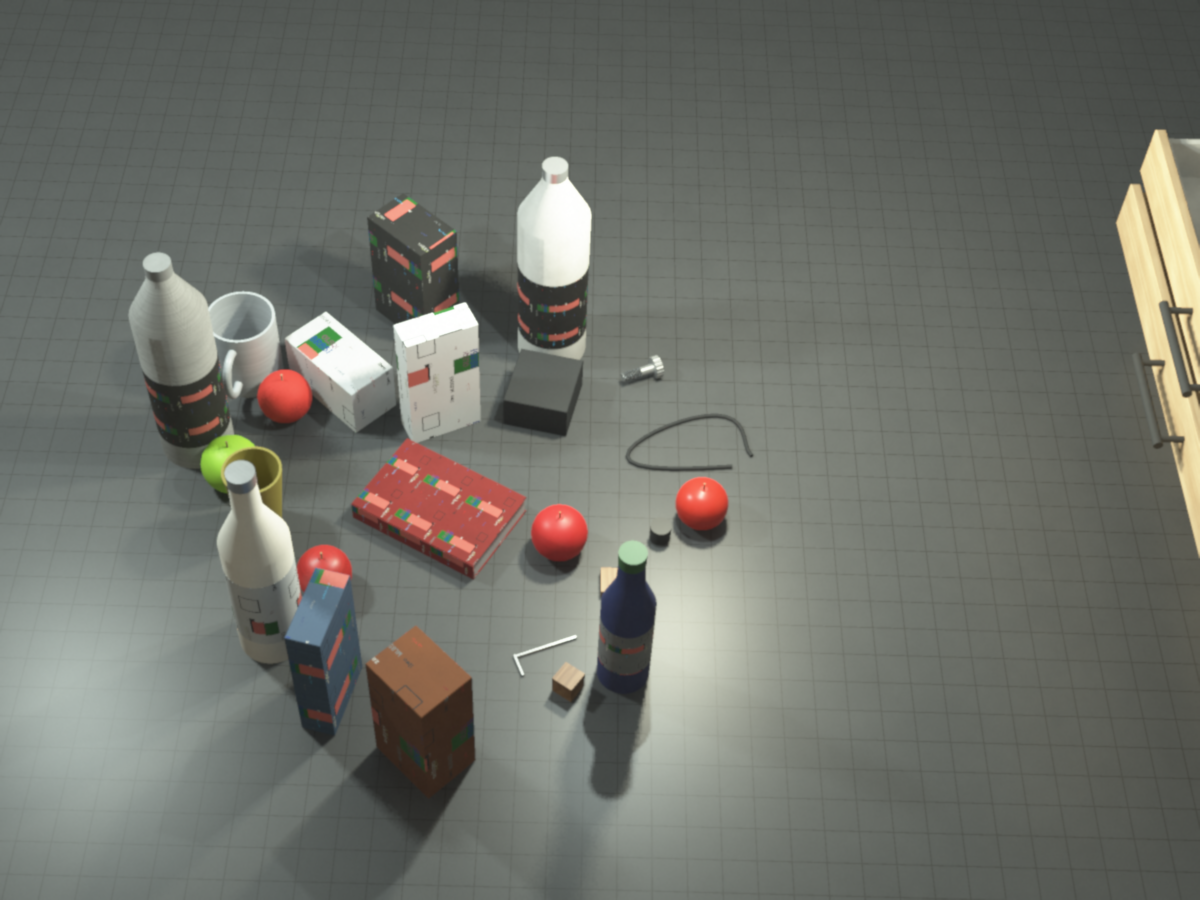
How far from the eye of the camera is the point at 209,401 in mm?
2039

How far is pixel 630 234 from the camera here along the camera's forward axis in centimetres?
239.5

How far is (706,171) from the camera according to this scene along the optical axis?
2.480m

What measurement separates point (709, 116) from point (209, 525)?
3.231ft

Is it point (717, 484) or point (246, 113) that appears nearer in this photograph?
point (717, 484)

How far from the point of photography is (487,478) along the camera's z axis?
6.846ft

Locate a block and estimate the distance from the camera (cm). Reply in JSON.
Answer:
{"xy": [568, 681], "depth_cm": 191.6}

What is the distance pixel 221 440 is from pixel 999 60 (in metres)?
1.351

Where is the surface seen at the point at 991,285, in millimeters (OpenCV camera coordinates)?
(532, -223, 2358)

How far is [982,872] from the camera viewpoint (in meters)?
1.820

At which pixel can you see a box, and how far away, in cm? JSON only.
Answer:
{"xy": [543, 392], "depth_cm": 214.8}

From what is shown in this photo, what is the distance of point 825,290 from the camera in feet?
7.680

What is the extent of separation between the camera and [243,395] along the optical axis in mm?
2185

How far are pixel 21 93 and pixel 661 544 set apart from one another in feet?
3.966

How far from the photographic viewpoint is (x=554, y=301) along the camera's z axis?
2.134 meters

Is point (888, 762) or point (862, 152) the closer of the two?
point (888, 762)

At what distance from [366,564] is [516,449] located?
0.246 meters

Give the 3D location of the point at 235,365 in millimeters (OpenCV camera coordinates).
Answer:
(-450, -104, 2141)

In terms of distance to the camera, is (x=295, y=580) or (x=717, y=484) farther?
(x=717, y=484)
